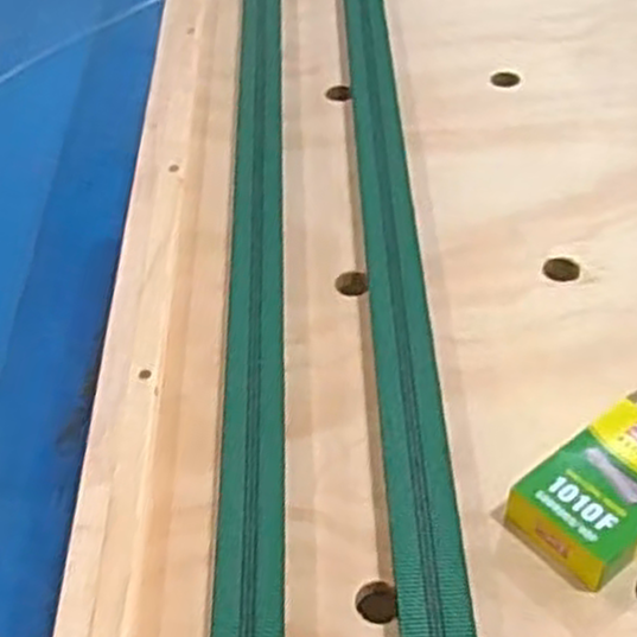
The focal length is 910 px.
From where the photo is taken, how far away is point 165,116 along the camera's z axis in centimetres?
92.1

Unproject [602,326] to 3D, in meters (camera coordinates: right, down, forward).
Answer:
(0.215, 0.007, 0.705)

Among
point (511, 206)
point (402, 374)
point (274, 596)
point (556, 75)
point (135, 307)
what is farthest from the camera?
point (556, 75)

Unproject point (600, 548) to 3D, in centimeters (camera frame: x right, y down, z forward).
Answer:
(16.8, 13.7, 54.0)

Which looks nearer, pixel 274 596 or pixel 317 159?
pixel 274 596

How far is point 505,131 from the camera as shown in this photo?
2.940ft

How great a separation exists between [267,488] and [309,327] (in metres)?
0.175

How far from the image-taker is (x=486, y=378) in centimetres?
67.7

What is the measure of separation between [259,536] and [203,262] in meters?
0.305

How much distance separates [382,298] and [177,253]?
19.6cm

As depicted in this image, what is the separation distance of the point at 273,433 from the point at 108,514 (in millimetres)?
124

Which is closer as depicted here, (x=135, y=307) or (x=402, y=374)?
(x=402, y=374)

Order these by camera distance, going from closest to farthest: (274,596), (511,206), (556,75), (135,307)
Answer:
1. (274,596)
2. (135,307)
3. (511,206)
4. (556,75)

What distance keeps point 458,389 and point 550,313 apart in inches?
4.19

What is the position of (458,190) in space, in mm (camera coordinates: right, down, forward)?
(126, -115, 842)

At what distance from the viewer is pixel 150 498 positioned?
23.77 inches

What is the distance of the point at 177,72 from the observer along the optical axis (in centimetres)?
97.8

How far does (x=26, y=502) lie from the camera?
3.301 ft

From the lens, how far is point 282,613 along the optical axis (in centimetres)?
52.9

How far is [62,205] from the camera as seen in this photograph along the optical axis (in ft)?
4.512

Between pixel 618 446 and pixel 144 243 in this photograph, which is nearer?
pixel 618 446

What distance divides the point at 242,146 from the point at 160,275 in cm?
17.7

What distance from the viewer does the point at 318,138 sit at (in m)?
0.906
